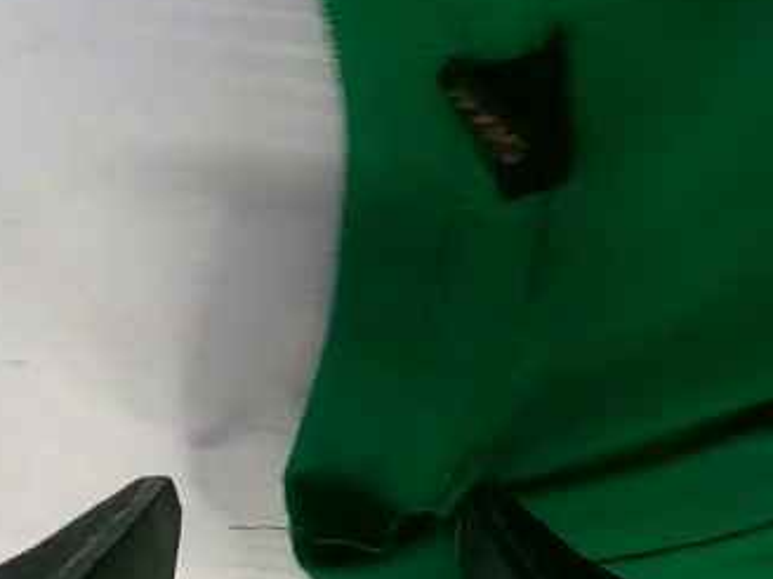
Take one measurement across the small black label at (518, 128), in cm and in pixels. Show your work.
True size ~ 1.5 cm
Endpoints: (502, 62), (535, 192)
Apparent size = sqrt((535 - 502)**2 + (192 - 62)**2) = 134 px
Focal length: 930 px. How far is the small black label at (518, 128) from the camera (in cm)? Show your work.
Distance = focal length * true size / apparent size = 930 * 1.5 / 134 = 10.4 cm
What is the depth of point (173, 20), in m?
0.113
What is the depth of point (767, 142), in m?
0.103
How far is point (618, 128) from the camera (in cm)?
10.6
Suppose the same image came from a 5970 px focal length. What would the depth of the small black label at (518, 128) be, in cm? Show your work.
Distance = focal length * true size / apparent size = 5970 * 1.5 / 134 = 66.8 cm
